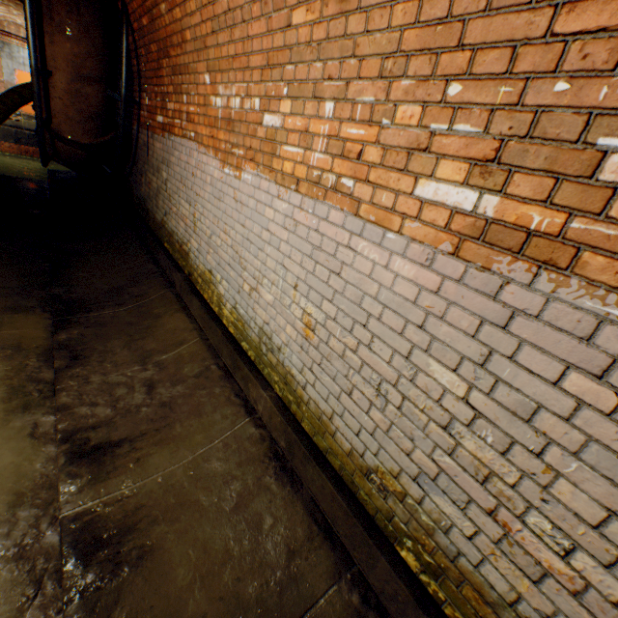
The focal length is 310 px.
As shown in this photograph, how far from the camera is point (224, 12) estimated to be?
2.52m

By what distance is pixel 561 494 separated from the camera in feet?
3.64

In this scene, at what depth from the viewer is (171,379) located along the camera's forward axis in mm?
3053

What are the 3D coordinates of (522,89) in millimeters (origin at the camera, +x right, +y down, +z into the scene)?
(739, -759, 1067)

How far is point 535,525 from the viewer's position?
118cm

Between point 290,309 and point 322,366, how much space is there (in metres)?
0.52

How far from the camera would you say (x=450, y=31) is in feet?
4.00

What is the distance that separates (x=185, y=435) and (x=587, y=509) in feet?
8.21

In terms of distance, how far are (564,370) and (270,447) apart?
6.46ft

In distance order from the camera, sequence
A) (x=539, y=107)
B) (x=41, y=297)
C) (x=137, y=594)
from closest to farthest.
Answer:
1. (x=539, y=107)
2. (x=137, y=594)
3. (x=41, y=297)

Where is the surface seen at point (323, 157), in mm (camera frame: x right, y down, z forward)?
(87, -940, 1923)

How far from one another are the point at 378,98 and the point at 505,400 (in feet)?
4.96

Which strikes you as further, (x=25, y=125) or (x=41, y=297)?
(x=25, y=125)

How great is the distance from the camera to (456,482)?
142 cm

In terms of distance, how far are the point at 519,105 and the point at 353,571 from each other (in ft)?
7.82

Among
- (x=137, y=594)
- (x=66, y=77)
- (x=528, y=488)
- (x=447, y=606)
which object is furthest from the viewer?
(x=66, y=77)

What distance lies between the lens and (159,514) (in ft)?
6.79

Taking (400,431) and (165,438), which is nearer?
(400,431)

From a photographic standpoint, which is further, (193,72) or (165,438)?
(193,72)

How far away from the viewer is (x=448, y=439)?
1435 millimetres

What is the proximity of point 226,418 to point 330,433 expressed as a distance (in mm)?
1009

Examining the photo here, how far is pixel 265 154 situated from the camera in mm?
2449

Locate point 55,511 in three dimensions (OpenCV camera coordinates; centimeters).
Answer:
(-171, 136, 208)
